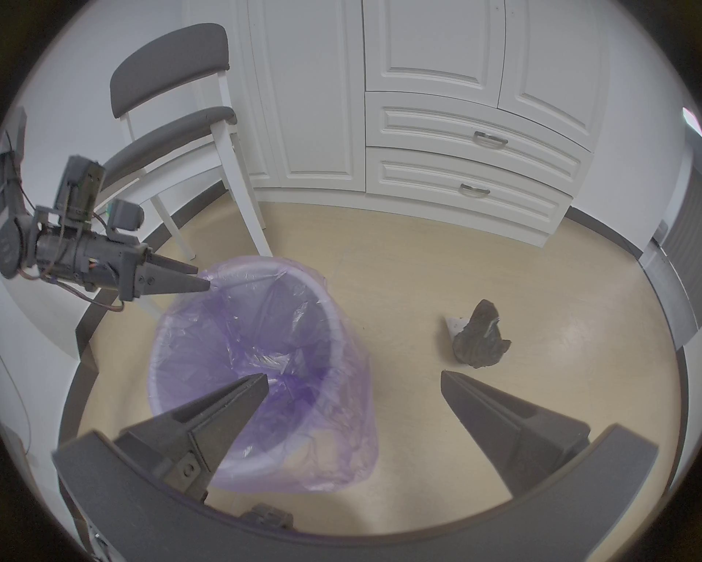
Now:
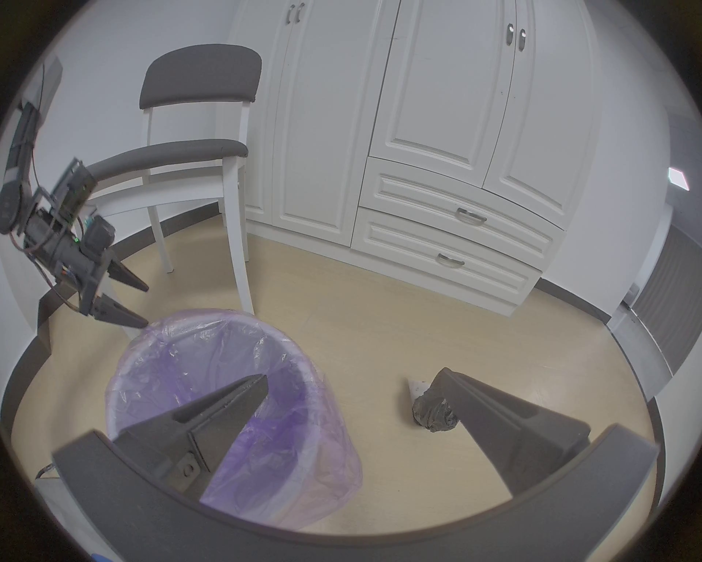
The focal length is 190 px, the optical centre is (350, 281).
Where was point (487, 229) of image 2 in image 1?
[510, 152]
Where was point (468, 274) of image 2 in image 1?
[495, 203]
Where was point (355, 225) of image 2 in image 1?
[366, 167]
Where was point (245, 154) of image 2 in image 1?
[233, 118]
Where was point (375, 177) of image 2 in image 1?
[378, 112]
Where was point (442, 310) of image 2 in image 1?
[471, 244]
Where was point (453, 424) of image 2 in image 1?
[497, 359]
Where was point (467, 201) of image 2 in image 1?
[483, 123]
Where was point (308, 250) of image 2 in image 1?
[323, 204]
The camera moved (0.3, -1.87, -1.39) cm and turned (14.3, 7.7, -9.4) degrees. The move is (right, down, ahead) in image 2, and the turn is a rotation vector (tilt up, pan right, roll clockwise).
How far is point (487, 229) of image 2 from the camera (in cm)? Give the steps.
Match in image 1: (510, 152)
Lens distortion: too large to triangulate
Depth by eye ~ 56.7 cm
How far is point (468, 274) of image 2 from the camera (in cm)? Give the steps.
Match in image 1: (495, 203)
Lens distortion: too large to triangulate
Depth by eye ~ 68.1 cm
